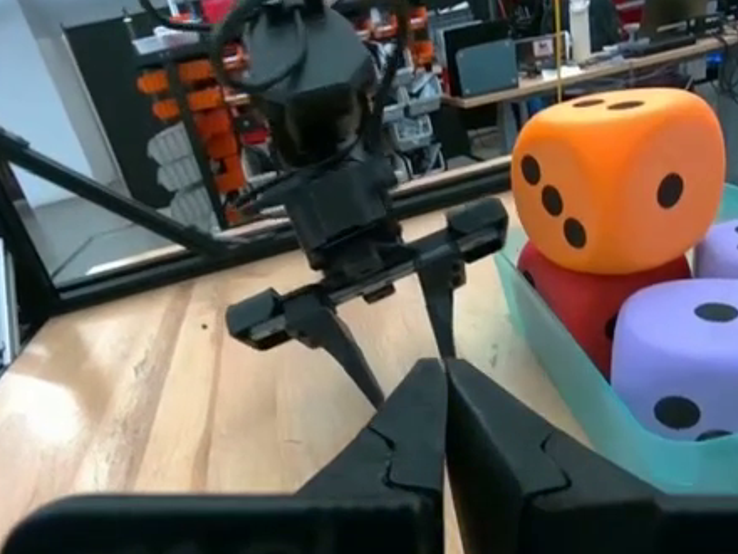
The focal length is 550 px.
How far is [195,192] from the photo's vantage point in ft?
8.732

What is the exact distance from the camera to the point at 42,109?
182.91 inches

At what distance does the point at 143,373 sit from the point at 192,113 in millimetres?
2244

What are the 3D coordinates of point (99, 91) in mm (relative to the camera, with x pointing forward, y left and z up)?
(3462, 1679, 1156)

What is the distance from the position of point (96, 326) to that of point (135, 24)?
334.1 centimetres

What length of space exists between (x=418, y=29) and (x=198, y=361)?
195.1 centimetres

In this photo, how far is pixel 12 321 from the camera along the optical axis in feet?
1.971

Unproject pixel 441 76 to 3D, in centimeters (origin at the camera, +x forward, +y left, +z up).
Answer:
(220.4, -29.6, 80.8)

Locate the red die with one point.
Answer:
[576,311]

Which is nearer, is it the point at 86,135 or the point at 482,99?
the point at 482,99

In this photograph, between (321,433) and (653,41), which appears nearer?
(321,433)

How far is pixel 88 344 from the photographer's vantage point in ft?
1.888

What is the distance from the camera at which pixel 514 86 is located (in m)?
2.138

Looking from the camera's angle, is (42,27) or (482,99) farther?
(42,27)

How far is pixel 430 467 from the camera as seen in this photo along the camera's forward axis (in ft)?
0.210

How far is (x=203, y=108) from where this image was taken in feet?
8.124

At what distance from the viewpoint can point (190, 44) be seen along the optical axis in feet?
7.563

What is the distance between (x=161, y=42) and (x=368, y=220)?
95.69 inches
